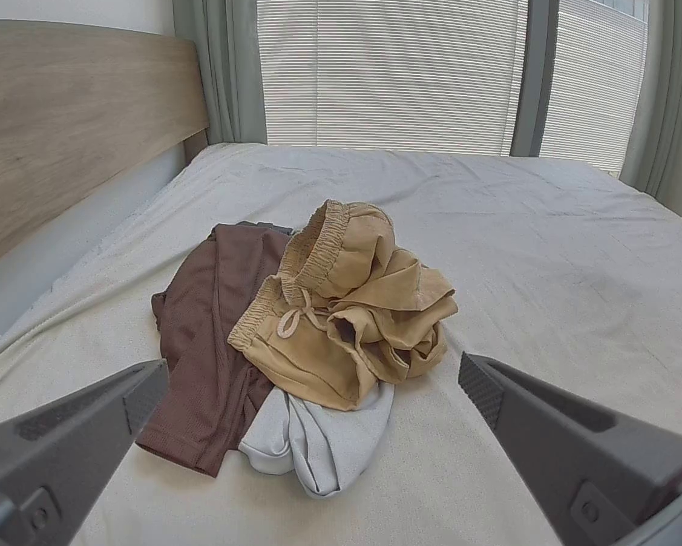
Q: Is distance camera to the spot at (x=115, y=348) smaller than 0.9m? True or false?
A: true
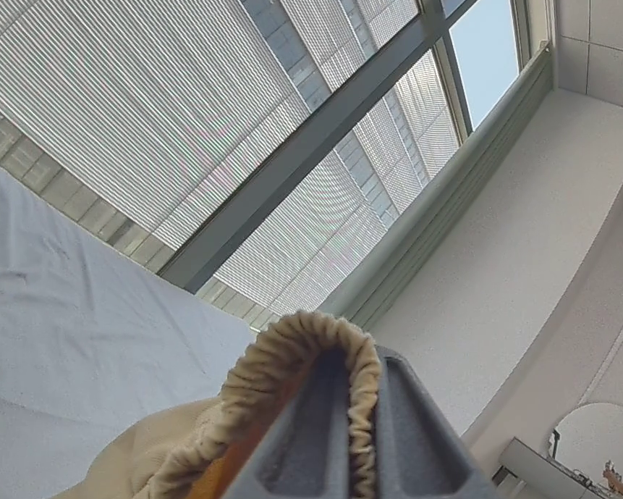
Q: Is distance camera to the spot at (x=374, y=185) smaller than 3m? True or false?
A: true
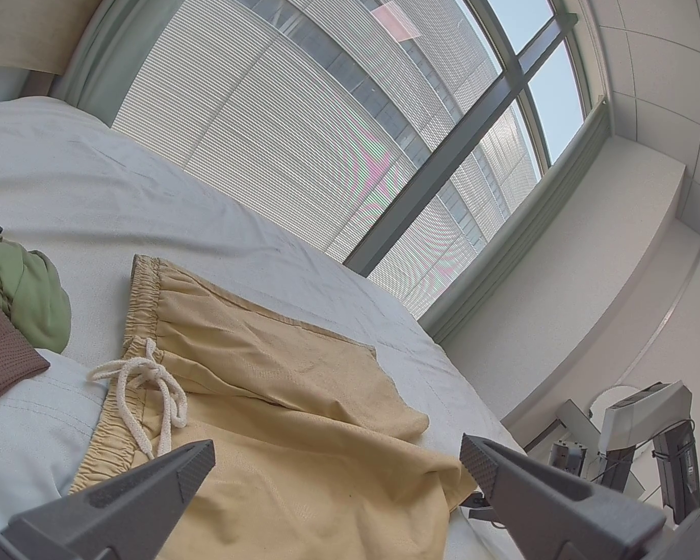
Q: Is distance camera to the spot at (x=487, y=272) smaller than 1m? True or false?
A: false
